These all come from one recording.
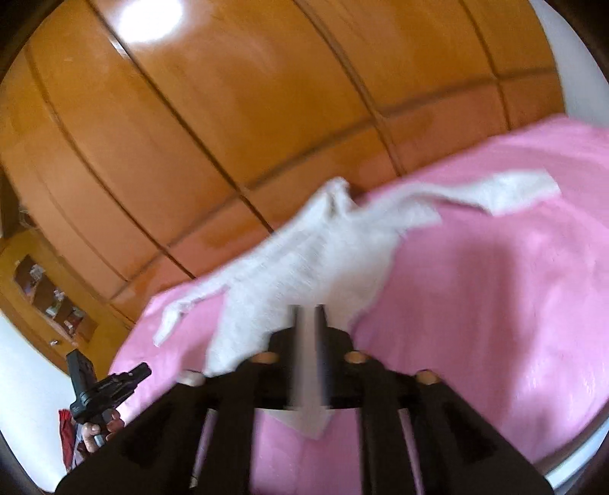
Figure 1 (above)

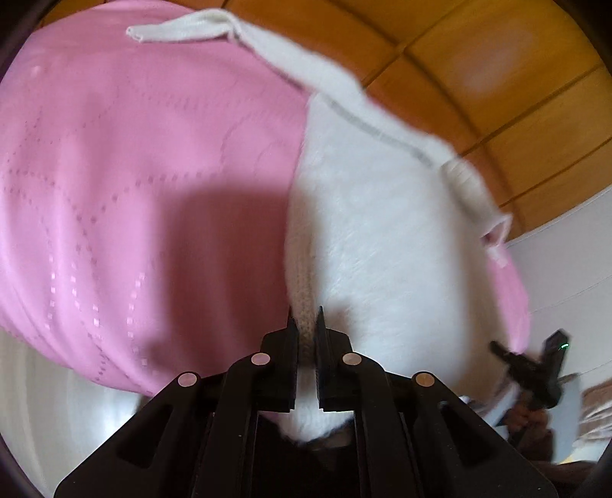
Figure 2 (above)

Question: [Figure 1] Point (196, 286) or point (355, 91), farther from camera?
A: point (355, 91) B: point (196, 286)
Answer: B

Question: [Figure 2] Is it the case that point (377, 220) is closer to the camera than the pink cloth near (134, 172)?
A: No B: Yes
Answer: A

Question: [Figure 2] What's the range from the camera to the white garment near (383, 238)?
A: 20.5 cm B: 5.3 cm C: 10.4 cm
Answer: A

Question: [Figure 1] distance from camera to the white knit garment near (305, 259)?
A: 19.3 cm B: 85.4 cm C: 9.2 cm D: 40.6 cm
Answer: D

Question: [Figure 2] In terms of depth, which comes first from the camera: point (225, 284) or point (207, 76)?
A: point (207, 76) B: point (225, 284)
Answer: B

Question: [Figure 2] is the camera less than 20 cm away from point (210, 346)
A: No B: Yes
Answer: B

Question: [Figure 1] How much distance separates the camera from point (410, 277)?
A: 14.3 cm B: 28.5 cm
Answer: B

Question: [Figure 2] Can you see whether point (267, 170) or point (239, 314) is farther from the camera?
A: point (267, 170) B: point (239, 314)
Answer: A

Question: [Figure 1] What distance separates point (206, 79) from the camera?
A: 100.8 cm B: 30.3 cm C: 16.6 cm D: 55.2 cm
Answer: B

